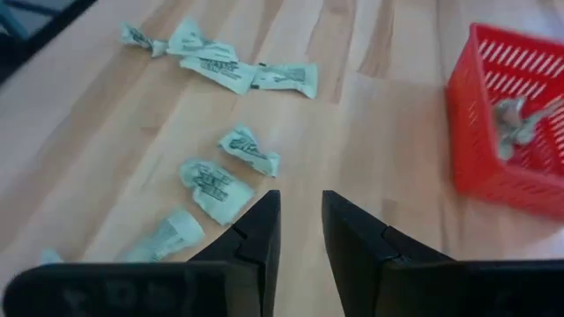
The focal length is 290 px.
The packet at (x=222, y=194) has a width of 29mm.
From the viewpoint of this photo, the red basket is 259mm away.
